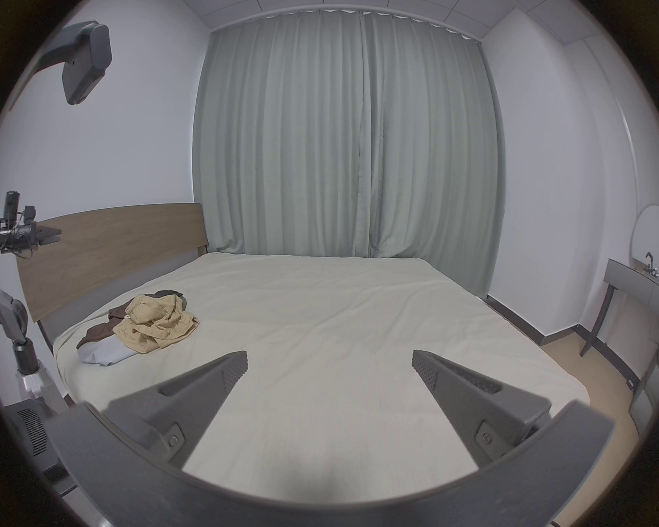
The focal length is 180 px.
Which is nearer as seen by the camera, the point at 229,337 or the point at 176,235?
the point at 229,337

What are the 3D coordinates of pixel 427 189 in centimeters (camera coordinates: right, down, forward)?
(78.1, -58.9, 124.0)

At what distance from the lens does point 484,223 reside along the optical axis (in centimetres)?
123.3

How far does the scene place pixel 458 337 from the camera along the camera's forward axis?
1.578 feet

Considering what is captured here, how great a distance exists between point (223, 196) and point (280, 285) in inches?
41.56

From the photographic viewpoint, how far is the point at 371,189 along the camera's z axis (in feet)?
4.202

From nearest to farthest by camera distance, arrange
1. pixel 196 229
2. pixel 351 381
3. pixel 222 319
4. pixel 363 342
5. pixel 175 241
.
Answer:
pixel 351 381, pixel 363 342, pixel 222 319, pixel 175 241, pixel 196 229

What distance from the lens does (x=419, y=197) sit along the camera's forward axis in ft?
4.106

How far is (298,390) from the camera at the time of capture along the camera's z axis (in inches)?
13.48

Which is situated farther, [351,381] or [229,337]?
[229,337]

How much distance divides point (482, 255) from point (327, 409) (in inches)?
70.31

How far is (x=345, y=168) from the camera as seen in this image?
1.280 metres

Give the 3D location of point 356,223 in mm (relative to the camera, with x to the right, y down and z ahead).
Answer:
(218, -323, 1377)

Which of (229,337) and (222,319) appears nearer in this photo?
(229,337)

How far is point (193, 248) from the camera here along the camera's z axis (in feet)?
4.286

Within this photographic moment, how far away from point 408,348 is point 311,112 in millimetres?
1633

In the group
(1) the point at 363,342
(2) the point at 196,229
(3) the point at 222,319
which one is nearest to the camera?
(1) the point at 363,342

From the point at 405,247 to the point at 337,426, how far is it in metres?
1.350

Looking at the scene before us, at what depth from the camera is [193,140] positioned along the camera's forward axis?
115.9 cm

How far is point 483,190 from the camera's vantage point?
115.2 cm

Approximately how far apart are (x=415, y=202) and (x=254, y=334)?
4.530 feet

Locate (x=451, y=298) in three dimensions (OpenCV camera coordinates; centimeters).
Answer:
(59.8, 16.8, 75.2)

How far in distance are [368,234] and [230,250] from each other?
1219 mm
